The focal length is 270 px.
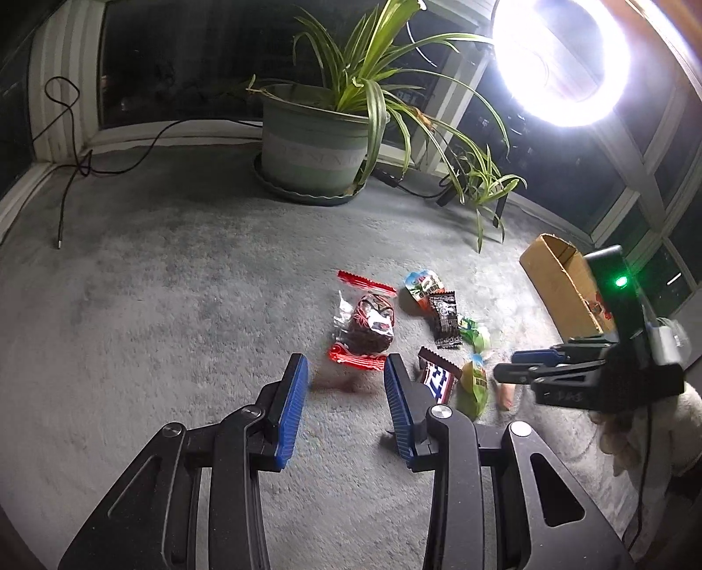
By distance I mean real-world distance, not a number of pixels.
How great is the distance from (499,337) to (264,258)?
0.252 m

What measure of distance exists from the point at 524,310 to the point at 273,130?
37.5 centimetres

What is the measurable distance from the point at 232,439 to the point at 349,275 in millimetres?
177

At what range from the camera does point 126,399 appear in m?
0.125

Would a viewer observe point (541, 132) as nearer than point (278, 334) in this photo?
No

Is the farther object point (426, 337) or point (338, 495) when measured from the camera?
point (426, 337)

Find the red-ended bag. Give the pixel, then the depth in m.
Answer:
(367, 327), 0.186 m

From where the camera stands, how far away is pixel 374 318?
193 mm

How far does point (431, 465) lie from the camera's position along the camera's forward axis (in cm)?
6.2

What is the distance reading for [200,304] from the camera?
18.8 cm

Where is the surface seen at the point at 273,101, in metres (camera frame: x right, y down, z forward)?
(-0.072, -0.186, 0.211)

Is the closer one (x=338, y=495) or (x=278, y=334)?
(x=338, y=495)

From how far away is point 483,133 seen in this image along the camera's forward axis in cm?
45.3

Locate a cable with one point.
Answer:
(78, 164)

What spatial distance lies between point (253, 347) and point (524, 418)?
254 mm

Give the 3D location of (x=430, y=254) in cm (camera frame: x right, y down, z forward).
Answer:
(10.0, -4.4, 31.0)

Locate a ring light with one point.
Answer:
(562,57)

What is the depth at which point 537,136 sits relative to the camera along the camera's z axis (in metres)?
0.440

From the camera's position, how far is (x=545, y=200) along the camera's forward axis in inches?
23.62

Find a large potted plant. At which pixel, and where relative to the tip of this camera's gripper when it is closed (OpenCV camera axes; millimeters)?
(314, 136), offset (-31, -189, 107)

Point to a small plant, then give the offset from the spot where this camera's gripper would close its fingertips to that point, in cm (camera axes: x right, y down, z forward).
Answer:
[487,184], offset (18.8, -17.6, 17.4)

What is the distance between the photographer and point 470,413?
188 mm
